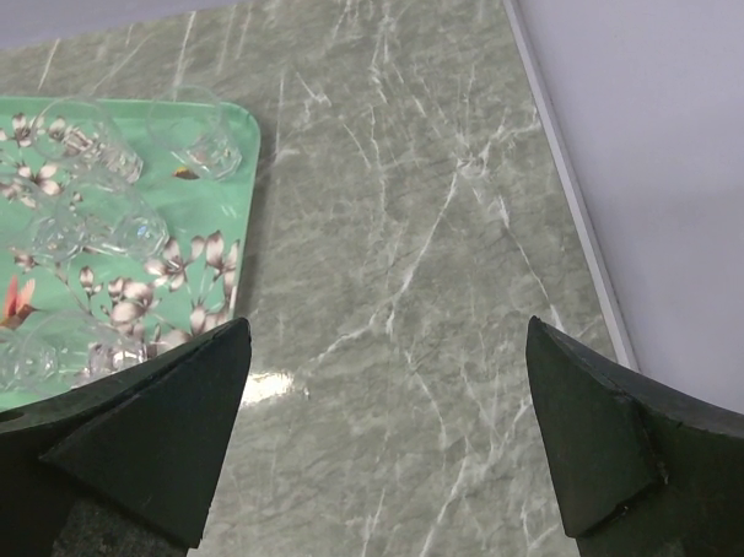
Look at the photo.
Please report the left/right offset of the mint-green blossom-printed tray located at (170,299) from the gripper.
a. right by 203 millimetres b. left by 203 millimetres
b
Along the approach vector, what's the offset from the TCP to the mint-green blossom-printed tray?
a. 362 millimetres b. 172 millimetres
b
